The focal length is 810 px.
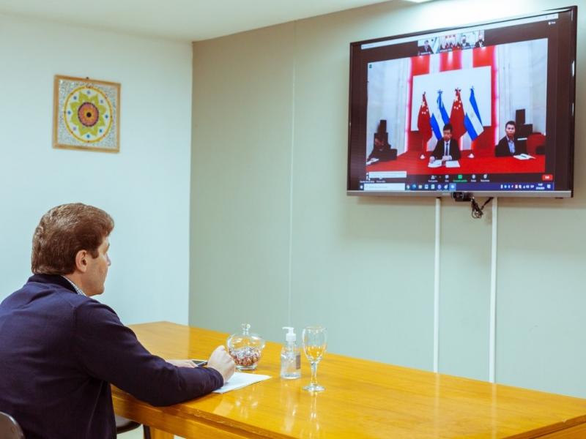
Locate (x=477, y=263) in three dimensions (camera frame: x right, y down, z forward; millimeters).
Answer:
(941, 223, 4156)

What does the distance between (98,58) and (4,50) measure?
25.0 inches

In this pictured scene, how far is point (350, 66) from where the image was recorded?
460 cm

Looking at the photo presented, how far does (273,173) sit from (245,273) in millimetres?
706

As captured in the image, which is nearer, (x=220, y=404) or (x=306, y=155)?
(x=220, y=404)

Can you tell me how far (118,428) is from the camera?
3129mm

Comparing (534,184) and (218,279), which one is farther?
(218,279)

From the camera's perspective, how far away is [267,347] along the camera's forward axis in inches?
126

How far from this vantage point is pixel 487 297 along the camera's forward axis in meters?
4.11

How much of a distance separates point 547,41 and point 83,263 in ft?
8.08

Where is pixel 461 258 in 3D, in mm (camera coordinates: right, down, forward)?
(872, 203, 4223)

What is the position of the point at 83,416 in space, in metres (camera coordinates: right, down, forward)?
(-0.58, 0.55, 2.25)

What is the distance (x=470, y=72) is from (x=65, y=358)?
265 cm

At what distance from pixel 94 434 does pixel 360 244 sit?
8.66ft

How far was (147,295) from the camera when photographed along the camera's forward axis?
5.66 meters

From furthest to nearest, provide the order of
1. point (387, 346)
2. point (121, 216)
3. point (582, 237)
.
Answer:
point (121, 216), point (387, 346), point (582, 237)

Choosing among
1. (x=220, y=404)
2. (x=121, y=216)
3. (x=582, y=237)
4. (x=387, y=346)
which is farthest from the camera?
(x=121, y=216)

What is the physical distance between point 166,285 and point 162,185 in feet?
2.33

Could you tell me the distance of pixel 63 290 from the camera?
2.31 meters

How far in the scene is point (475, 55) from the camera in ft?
13.3

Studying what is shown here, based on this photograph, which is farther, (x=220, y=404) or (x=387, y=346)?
(x=387, y=346)

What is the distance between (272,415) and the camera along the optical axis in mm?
2135

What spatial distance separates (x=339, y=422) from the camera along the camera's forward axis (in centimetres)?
206
